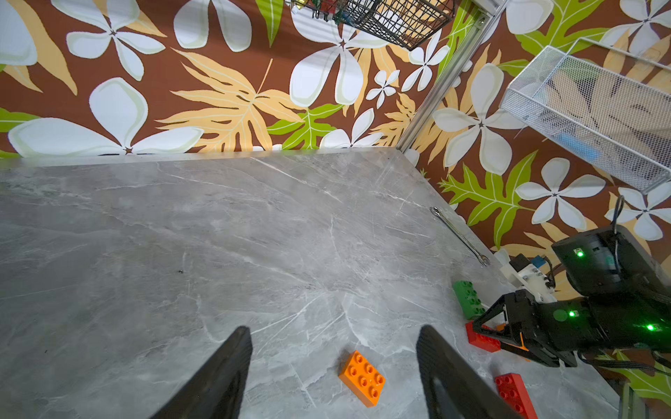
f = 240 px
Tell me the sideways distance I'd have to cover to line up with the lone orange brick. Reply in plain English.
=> Taken left-right from the claw, the lone orange brick is located 36 mm to the right.
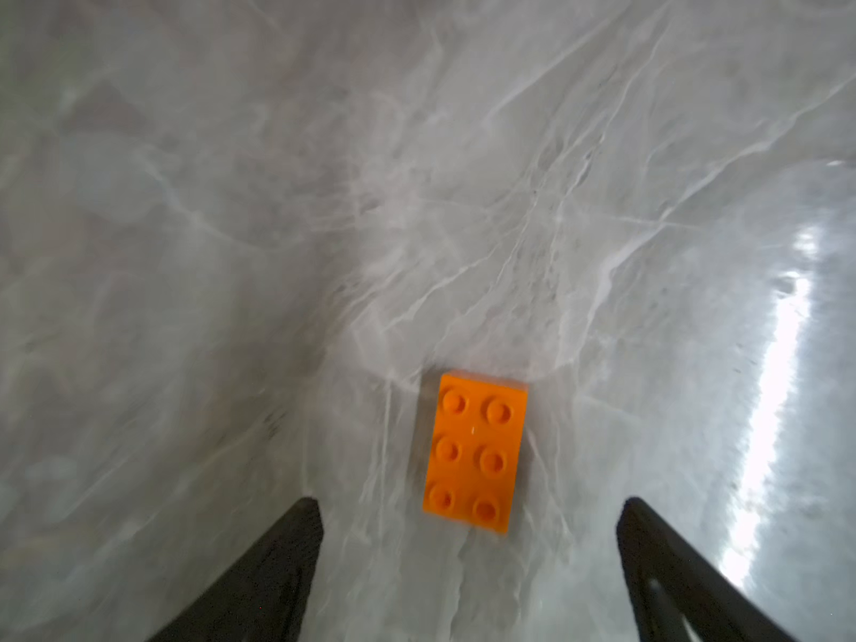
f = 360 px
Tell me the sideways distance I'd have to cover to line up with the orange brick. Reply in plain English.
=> Taken left-right from the claw, the orange brick is located 3 mm to the right.
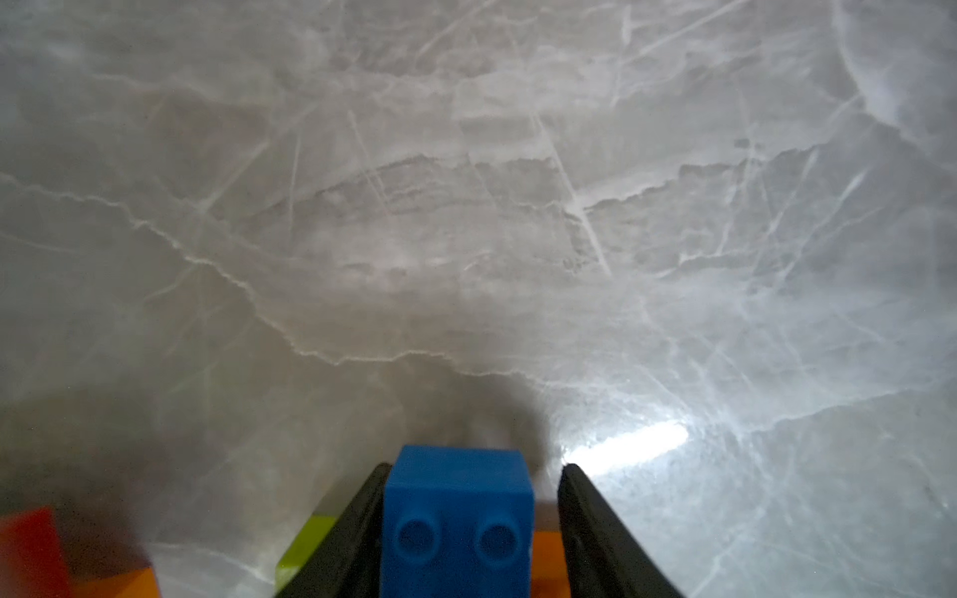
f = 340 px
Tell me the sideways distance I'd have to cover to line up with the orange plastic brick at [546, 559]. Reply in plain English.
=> Taken left-right from the claw, the orange plastic brick at [546, 559] is located 21 mm to the right.
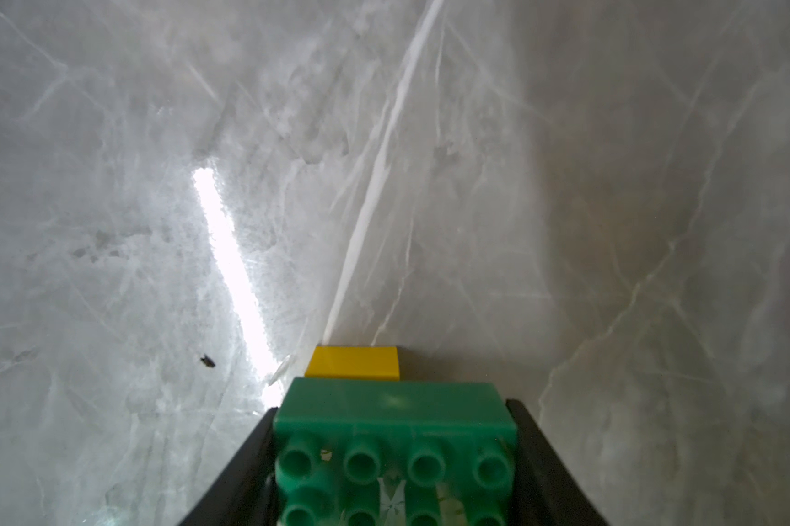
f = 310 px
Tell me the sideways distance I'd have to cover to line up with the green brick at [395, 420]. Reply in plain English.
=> Taken left-right from the claw, the green brick at [395, 420] is located 5 mm to the right.
